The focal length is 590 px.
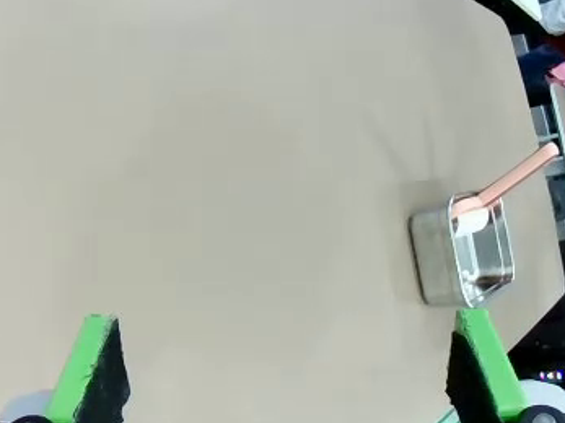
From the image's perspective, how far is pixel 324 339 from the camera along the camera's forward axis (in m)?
0.499

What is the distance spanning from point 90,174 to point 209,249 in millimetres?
106

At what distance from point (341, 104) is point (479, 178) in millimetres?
356

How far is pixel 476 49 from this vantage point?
3.142 feet

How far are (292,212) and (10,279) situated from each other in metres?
0.254

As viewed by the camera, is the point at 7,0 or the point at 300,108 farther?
the point at 300,108

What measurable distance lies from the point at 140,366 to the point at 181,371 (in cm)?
3.4

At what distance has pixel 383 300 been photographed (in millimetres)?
581

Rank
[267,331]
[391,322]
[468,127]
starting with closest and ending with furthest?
1. [267,331]
2. [391,322]
3. [468,127]

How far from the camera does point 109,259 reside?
35.3 centimetres

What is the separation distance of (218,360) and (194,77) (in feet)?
0.686

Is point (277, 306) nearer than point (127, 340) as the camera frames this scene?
No

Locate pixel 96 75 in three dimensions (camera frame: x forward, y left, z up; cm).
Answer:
(36.5, 12.1, 8.7)

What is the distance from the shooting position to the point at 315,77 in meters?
0.557

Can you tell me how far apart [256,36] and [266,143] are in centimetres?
9.8

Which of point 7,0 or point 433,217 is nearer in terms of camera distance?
point 7,0

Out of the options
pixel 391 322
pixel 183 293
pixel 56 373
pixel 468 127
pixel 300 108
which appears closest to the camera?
pixel 56 373

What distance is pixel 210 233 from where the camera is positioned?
0.421 m

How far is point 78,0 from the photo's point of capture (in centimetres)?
36.2

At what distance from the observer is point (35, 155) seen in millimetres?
324

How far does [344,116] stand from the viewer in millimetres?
585

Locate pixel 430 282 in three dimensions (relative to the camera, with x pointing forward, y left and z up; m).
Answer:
(0.630, -0.161, -0.079)

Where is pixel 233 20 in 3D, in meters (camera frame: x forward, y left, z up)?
(0.479, 0.041, 0.161)
